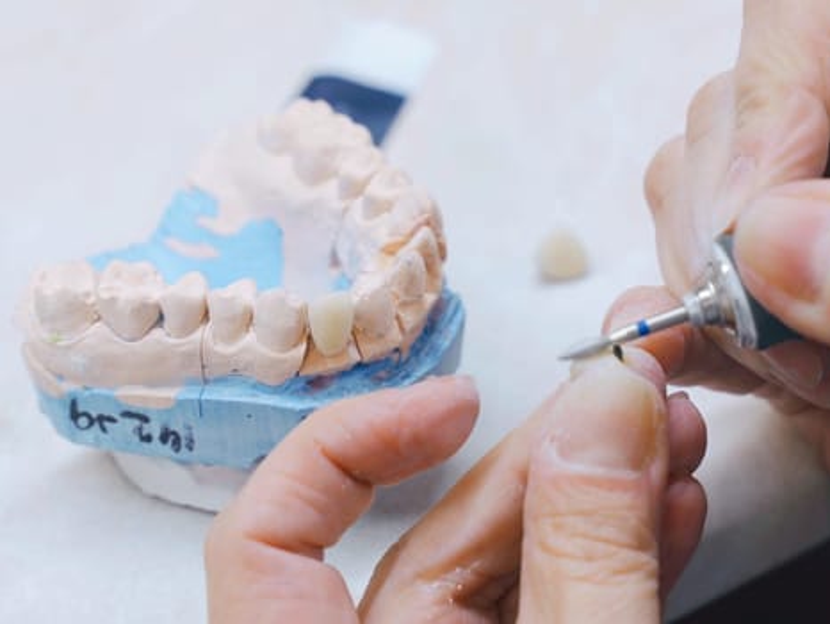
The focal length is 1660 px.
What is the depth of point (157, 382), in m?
0.199
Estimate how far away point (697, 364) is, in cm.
20.7
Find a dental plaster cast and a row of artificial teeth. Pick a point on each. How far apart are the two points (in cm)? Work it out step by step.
Dental plaster cast: pixel (246, 303), depth ≈ 19.6 cm
Row of artificial teeth: pixel (232, 303), depth ≈ 19.5 cm
Difference in the image plane ≈ 0.2 cm
Depth difference = 19.6 − 19.5 = 0.1 cm
Distance = √(difference in the image plane² + depth difference²) = √(0.2² + 0.1²) = 0.2 cm
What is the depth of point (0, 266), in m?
0.256
